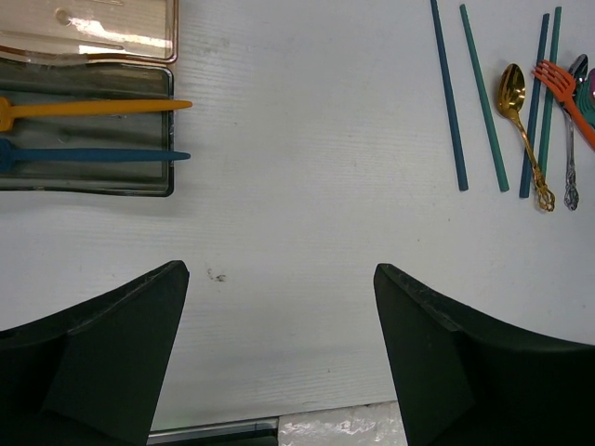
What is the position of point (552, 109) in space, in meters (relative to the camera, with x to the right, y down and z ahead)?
(0.275, -0.127, 0.381)

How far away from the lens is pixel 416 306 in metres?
0.100

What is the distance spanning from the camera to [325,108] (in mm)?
316

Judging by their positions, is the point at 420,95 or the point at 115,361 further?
the point at 420,95

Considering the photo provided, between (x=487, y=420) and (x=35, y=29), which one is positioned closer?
(x=487, y=420)

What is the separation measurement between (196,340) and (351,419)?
0.181m

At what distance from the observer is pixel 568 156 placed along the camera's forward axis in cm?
39.6

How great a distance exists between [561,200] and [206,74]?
0.398 m

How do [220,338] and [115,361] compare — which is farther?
[220,338]

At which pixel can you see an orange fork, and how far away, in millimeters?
(563, 89), 368 millimeters

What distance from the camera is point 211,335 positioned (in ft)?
1.037

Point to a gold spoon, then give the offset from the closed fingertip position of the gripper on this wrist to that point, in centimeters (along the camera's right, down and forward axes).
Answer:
[511,93], offset (21.6, -14.8, 19.8)

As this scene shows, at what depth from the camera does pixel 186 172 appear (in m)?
0.292

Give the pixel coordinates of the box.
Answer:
(93, 129)

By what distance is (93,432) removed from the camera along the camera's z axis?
8.3 cm

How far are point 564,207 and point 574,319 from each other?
0.459 ft

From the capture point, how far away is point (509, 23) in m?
0.353

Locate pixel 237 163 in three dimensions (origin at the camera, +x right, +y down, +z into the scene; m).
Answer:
(-0.047, -0.054, 0.302)

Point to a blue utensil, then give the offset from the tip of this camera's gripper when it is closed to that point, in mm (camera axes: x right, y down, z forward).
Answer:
(93,155), offset (-124, -64, 83)

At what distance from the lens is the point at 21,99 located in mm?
254

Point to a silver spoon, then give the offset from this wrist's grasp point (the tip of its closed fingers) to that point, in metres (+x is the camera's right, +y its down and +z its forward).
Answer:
[569,140], offset (0.307, -0.113, 0.244)

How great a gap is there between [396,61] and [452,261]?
0.668ft

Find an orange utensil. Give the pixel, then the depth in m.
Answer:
(101, 109), 0.237 m
